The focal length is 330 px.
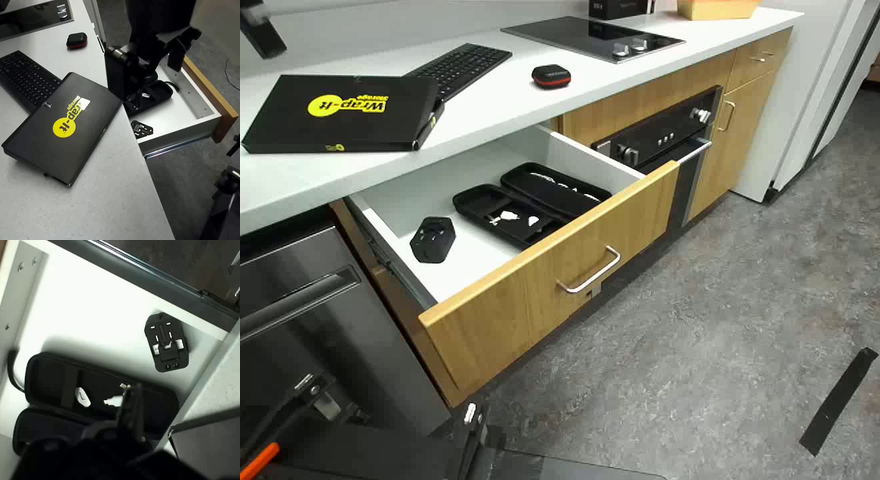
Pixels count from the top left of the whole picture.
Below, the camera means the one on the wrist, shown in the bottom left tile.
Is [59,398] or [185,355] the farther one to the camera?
[59,398]

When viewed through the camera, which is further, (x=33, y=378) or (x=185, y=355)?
(x=33, y=378)

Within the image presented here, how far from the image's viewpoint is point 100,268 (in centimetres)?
37.9

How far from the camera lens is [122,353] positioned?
1.672 feet

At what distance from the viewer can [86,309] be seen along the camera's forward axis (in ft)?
1.605

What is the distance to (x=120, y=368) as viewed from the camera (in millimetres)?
522

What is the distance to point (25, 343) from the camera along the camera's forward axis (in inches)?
20.77

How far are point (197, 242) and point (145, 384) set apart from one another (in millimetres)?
750

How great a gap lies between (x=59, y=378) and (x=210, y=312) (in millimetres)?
252

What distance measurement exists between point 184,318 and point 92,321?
0.155 m

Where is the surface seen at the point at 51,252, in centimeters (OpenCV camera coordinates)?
(-7.5, -11.9, 38.3)

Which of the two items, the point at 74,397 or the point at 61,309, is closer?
the point at 61,309

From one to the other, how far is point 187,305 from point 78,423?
268mm

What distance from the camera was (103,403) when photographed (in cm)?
53.5

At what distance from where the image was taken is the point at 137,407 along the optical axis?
0.140m

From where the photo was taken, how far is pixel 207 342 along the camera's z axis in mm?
474

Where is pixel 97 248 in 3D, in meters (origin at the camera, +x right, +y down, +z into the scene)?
(-0.027, -0.140, 0.424)

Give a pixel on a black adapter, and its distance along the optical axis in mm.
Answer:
(167, 343), 465 mm
